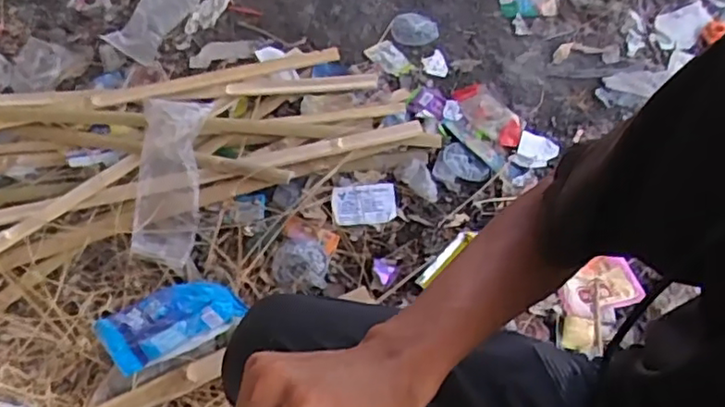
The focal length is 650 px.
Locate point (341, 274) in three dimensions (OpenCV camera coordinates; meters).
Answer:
(-0.033, 0.111, 1.019)

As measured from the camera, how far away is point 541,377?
57.5cm

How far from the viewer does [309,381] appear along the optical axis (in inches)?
12.46

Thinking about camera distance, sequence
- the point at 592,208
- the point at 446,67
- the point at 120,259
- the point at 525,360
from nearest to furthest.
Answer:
the point at 592,208, the point at 525,360, the point at 120,259, the point at 446,67

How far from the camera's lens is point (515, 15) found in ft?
4.22

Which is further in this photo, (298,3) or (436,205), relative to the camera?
(298,3)

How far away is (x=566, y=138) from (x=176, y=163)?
676 mm

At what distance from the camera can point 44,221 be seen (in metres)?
1.04

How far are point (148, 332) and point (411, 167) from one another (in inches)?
19.49

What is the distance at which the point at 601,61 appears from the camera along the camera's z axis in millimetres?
1237

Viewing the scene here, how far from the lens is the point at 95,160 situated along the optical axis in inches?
43.70

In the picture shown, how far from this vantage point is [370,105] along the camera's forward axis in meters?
1.15

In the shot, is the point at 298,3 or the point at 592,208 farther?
the point at 298,3

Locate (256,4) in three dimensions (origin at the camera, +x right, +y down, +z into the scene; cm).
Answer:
(-21.4, -40.3, 131.4)

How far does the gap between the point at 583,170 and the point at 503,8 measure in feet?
3.08

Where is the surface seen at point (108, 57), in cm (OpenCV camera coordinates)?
(-49.4, -28.3, 126.5)

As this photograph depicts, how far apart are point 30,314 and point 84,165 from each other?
0.916 ft

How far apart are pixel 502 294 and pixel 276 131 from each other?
77.3 cm

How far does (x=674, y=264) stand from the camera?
388mm

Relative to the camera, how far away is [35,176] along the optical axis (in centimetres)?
111.9

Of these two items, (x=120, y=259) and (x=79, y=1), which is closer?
(x=120, y=259)

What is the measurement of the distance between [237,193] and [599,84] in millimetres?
688

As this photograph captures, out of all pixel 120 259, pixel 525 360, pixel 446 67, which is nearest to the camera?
pixel 525 360
